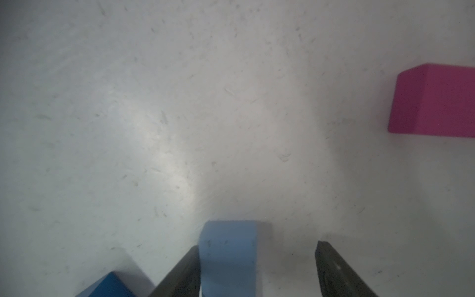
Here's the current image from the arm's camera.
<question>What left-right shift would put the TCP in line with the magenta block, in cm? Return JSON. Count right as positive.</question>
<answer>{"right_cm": 7.8}</answer>
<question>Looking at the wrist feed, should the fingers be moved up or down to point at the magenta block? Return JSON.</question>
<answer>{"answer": "up"}</answer>
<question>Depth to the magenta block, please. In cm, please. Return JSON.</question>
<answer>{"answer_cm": 7.1}</answer>
